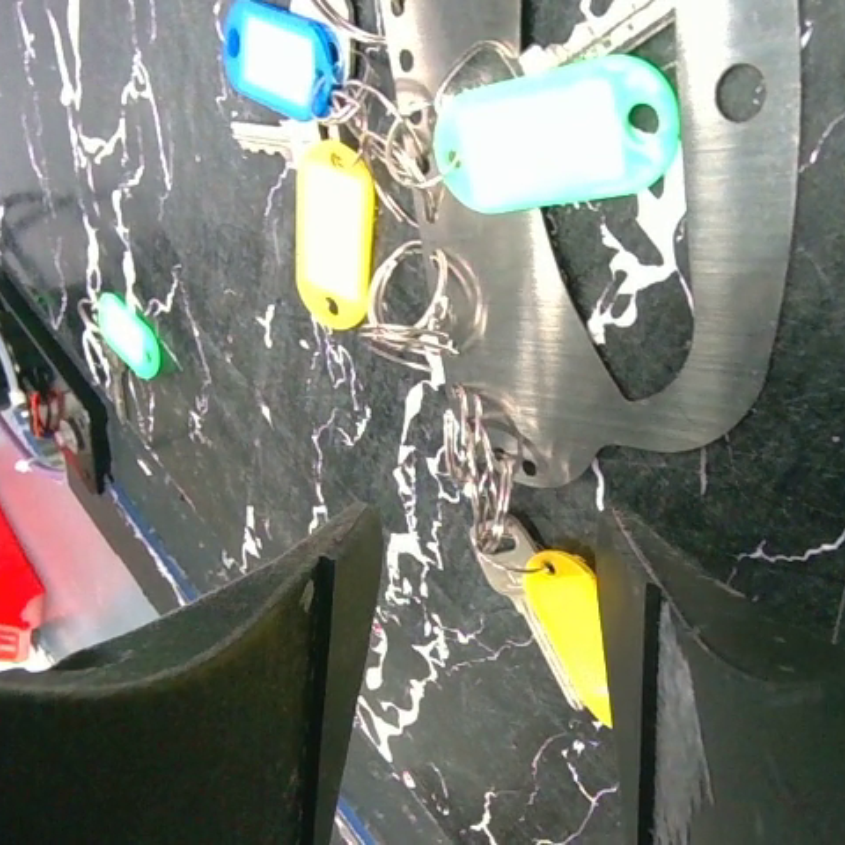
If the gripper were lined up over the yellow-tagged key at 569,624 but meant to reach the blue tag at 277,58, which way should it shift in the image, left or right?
left

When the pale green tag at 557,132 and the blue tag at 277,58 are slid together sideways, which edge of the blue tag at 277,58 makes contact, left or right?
right

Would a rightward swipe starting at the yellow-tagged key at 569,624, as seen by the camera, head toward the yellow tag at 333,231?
no

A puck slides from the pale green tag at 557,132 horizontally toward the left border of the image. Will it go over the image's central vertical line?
yes

